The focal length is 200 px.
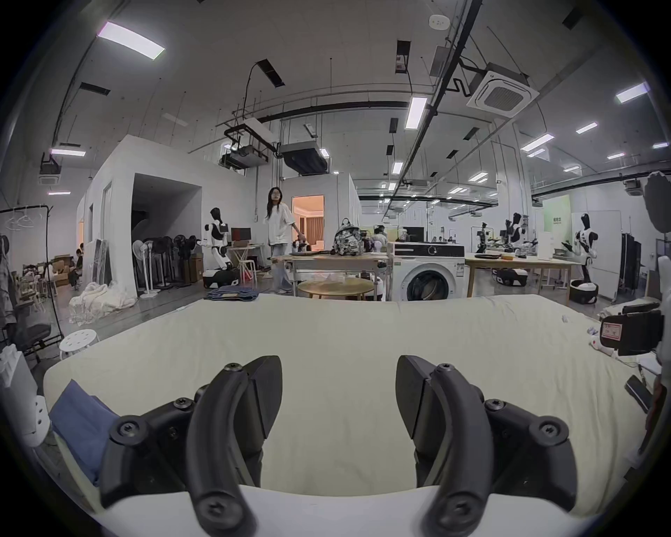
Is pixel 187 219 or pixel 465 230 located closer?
pixel 187 219

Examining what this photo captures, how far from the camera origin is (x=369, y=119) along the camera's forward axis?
5.666 m

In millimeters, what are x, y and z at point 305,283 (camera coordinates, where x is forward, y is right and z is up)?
(2068, -320, -147)

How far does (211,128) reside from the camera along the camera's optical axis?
182.49 inches

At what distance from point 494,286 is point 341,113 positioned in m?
6.809

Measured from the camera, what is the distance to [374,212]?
8128mm

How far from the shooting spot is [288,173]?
6548 mm

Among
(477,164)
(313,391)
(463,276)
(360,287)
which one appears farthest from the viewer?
(477,164)

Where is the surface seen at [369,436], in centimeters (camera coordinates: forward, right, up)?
(25.2, 5.6, -28.0)

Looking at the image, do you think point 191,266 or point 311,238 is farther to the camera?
point 311,238

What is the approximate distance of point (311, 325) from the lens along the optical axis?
27.76 inches

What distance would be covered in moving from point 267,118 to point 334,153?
4981mm

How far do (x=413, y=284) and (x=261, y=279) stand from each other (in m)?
3.819

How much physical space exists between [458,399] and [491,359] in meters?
0.537

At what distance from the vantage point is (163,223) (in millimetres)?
4286

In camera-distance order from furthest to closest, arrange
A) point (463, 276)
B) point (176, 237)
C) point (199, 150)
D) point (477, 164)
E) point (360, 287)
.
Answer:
point (477, 164)
point (199, 150)
point (176, 237)
point (360, 287)
point (463, 276)

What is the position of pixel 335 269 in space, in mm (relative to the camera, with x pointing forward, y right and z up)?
(1682, -4, -6)

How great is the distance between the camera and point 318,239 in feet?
22.685

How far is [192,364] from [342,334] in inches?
18.37

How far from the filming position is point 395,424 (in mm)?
273

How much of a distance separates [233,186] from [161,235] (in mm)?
2663

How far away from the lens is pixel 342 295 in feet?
5.405

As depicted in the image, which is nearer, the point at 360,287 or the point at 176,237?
the point at 360,287
